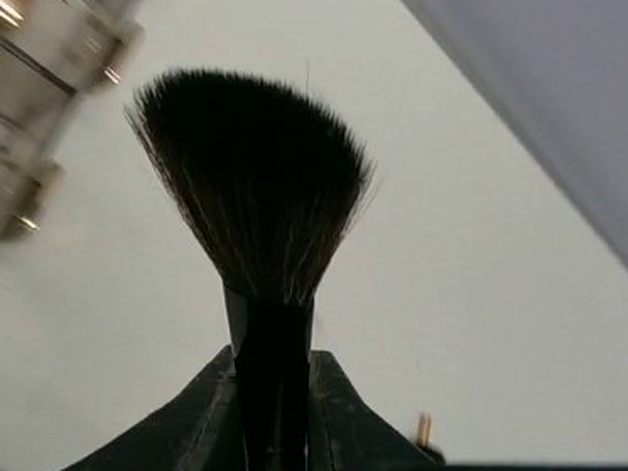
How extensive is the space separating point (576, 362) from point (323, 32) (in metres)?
0.417

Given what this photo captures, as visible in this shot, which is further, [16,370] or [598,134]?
[598,134]

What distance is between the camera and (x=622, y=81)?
21.47 inches

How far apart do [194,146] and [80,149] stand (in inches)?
9.97

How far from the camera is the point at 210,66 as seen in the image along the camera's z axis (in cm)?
38.2

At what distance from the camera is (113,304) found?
32.3 centimetres

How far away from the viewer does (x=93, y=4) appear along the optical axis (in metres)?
0.315

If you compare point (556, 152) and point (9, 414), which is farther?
point (556, 152)

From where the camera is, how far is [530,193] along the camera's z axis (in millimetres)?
623

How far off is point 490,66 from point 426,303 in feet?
0.733

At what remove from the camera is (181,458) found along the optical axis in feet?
0.267

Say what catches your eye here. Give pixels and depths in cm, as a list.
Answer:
- fan-bristled makeup brush [257, 191]: 8.9 cm

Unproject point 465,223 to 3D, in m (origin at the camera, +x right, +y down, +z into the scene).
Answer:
(0.123, -0.009, 0.541)

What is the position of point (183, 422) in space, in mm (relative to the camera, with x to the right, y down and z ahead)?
(-19, 27, 94)

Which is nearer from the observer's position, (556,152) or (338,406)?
(338,406)

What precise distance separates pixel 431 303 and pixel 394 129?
13.2 cm

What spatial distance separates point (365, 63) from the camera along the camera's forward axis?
47.7cm

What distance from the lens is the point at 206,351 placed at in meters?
0.357
